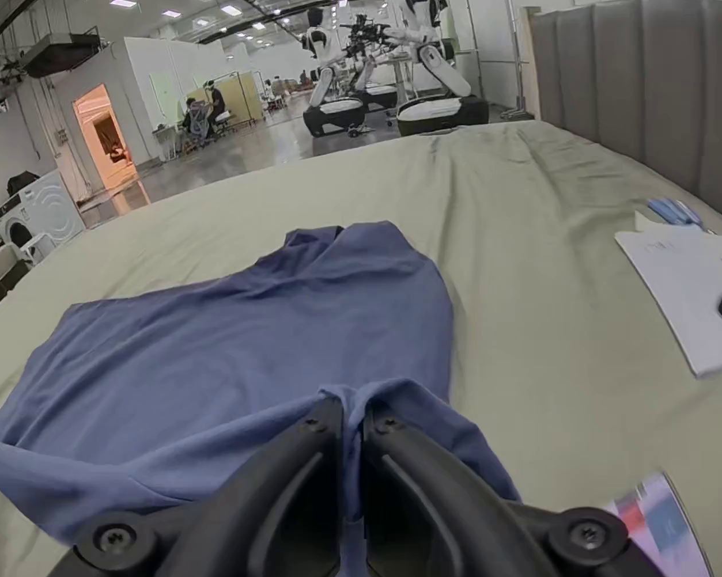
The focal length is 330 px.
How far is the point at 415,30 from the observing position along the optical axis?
1816mm

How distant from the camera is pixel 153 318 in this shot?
0.393 metres

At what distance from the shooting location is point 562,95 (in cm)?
68.6

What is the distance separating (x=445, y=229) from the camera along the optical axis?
43.7 centimetres

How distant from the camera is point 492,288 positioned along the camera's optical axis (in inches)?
12.84

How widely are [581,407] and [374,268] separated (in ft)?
0.830

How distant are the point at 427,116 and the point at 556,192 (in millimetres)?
2031

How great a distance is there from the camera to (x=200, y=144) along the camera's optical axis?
610.9 cm

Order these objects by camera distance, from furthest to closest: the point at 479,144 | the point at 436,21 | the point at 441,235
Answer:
the point at 436,21, the point at 479,144, the point at 441,235

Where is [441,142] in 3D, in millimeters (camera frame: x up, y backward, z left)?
(393, -816, -222)

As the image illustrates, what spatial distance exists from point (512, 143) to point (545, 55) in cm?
34.4

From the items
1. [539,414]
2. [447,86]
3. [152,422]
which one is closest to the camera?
[539,414]

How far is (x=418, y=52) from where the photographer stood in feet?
6.584

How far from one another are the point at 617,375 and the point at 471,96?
8.485ft

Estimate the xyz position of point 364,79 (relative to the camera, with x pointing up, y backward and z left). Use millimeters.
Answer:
(3202, -4354, -76)

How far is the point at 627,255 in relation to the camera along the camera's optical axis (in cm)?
30.5

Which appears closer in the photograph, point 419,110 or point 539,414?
point 539,414

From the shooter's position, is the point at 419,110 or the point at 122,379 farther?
the point at 419,110

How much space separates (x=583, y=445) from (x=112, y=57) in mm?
8650

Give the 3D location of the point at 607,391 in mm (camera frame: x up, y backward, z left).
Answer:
(-84, -203, -192)

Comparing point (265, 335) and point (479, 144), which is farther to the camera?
point (479, 144)

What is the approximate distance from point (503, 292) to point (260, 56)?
340.92 inches

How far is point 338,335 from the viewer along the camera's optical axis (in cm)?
30.8
